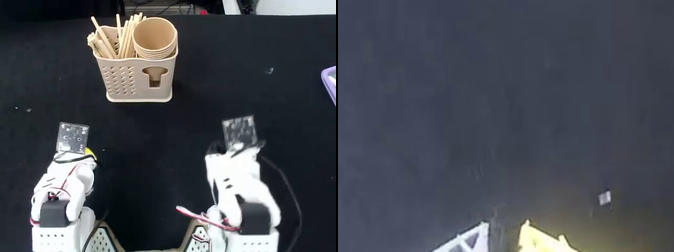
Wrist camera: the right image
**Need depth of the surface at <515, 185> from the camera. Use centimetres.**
Roughly 19.9 cm from the viewpoint.

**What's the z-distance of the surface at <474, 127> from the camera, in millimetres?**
About 210 mm from the camera.

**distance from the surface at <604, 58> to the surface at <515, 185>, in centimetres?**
Approximately 5.7 cm.

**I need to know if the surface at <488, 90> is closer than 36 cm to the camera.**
Yes.

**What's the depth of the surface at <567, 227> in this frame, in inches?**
I'd estimate 7.5 in.

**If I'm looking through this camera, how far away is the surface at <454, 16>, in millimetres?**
It's 229 mm away.

